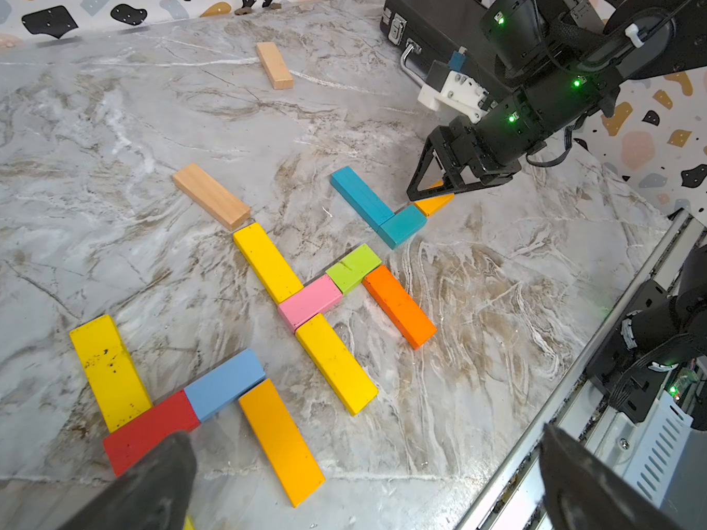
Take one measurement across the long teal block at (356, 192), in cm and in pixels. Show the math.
Actual span ≈ 8.8 cm
Edges: (336, 171), (384, 222)
Span in pixels = √((384 − 336)² + (222 − 171)²) = 70 px
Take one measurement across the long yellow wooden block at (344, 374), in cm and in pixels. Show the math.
Actual span ≈ 8.9 cm
Edges: (307, 322), (366, 404)
Span in pixels = √((366 − 307)² + (404 − 322)²) = 101 px
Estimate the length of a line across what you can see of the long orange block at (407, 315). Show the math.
Actual span ≈ 8.8 cm
Edges: (372, 271), (426, 340)
Span in pixels = √((426 − 372)² + (340 − 271)²) = 88 px
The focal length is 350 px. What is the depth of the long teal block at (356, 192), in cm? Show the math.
Depth = focal length × actual span ÷ span in pixels = 350 × 8.8 ÷ 70 = 44.0 cm
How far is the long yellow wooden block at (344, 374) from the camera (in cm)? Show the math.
Depth = focal length × actual span ÷ span in pixels = 350 × 8.9 ÷ 101 = 30.8 cm
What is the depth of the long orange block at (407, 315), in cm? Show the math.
Depth = focal length × actual span ÷ span in pixels = 350 × 8.8 ÷ 88 = 35.0 cm
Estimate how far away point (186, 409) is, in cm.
27.9
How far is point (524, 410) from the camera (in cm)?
36.0
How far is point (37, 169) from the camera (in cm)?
36.7
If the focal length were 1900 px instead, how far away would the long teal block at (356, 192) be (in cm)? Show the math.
Depth = focal length × actual span ÷ span in pixels = 1900 × 8.8 ÷ 70 = 238.9 cm
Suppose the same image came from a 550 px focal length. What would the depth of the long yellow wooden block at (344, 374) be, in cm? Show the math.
Depth = focal length × actual span ÷ span in pixels = 550 × 8.9 ÷ 101 = 48.5 cm
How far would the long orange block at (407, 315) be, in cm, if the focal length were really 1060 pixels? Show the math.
Depth = focal length × actual span ÷ span in pixels = 1060 × 8.8 ÷ 88 = 106.0 cm
